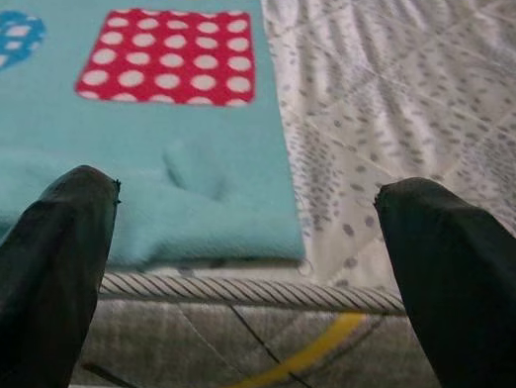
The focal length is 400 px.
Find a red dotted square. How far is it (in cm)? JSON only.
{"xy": [150, 55], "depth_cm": 33.3}
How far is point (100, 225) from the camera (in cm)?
8.9
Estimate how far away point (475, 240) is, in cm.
6.7
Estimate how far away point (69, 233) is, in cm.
7.1
